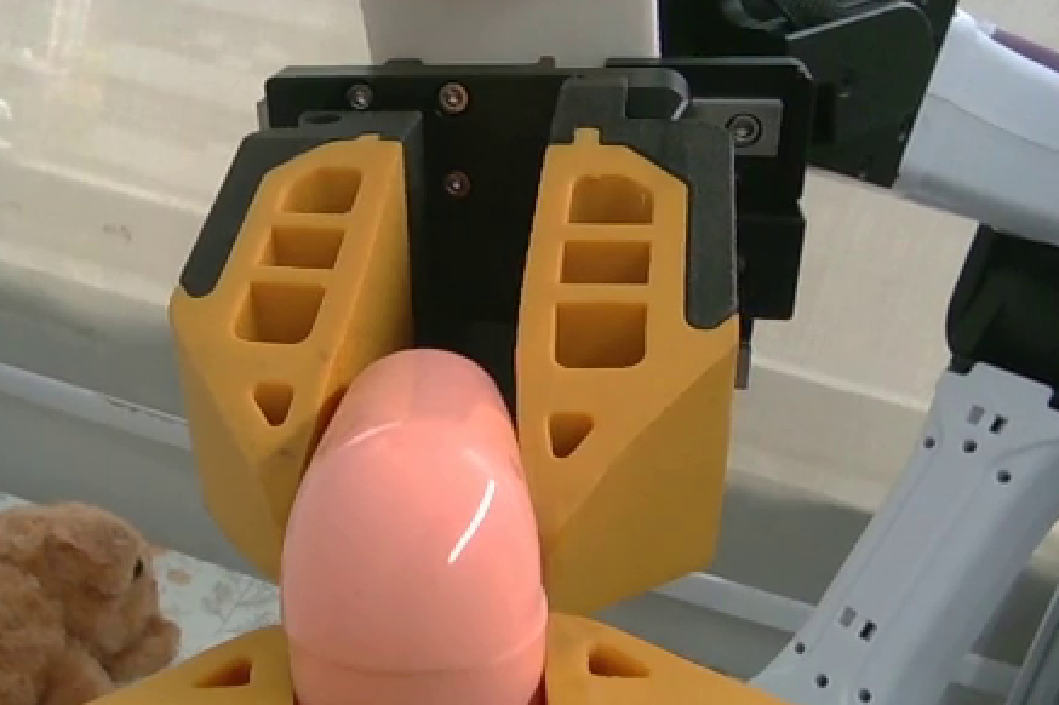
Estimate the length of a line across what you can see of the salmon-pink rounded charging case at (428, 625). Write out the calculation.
Actual size ≈ 2.0 cm
Endpoints: (284, 625), (546, 625)
Apparent size = 546 − 284 = 262 px
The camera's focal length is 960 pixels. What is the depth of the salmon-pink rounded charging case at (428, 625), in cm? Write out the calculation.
Depth = focal length × actual size ÷ apparent size = 960 × 2.0 ÷ 262 = 7.3 cm
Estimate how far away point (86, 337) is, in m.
0.876
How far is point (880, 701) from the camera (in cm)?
39.7
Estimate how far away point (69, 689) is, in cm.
51.0
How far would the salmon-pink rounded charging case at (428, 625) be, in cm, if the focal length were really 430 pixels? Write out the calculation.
Depth = focal length × actual size ÷ apparent size = 430 × 2.0 ÷ 262 = 3.3 cm
